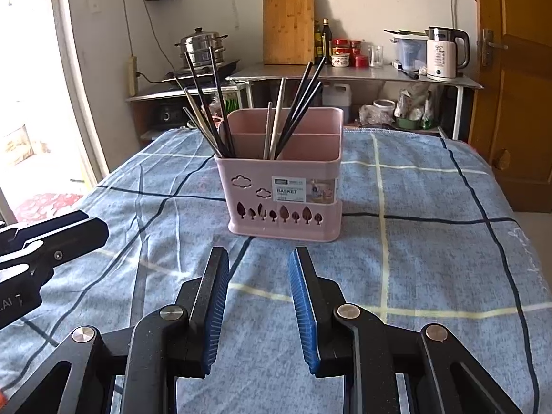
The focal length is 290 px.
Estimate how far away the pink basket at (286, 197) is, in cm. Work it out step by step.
True span ≈ 14.1 cm
Edges: (219, 173), (339, 175)
Span in the image = √((339 - 219)² + (175 - 173)²) = 120 px
Distance from the camera = focal length · true span / span in the image = 290 · 14.1 / 120 = 34.1 cm
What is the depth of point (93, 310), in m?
0.28
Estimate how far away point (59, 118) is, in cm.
140.4
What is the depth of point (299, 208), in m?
0.35
